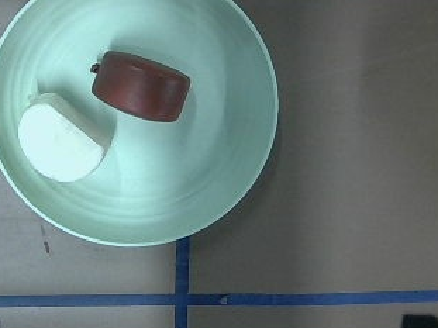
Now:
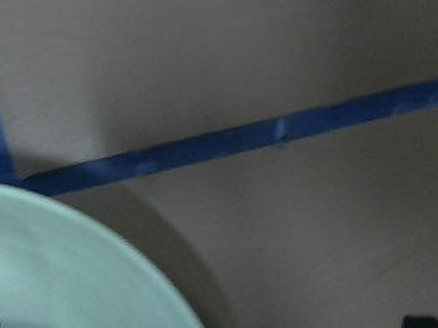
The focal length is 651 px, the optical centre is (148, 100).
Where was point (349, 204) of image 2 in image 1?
[362, 34]
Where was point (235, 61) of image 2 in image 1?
out of view
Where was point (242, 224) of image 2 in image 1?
[303, 31]
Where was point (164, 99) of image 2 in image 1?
out of view
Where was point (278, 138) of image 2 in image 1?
out of view
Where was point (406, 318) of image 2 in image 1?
on the gripper
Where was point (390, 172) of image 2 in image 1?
[388, 22]
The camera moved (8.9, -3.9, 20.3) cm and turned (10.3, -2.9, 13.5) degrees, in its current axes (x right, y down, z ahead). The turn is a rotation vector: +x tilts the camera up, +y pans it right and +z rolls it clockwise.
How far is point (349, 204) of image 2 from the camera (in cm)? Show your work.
In image 1: (362, 34)
Lens distortion: small
Corrected for the turn = (362, 34) rotated by (-10.3, 2.9, -13.5) degrees = (389, 98)
Disparity in y = 98 − 204 = -106 px
Pixels from centre = 98 − 100 = -2 px
Depth = (focal length × move down − pixels from centre × move ahead) / disparity = (651 × (-3.9) − (-2) × 20.3) / (-106) = (-2538.9 − (-40.6)) / (-106) = -2498.3 / (-106) = 23.6 cm
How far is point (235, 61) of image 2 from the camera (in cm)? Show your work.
In image 1: out of view, so can't triangulate
Depth by eye ≈ 23.8 cm
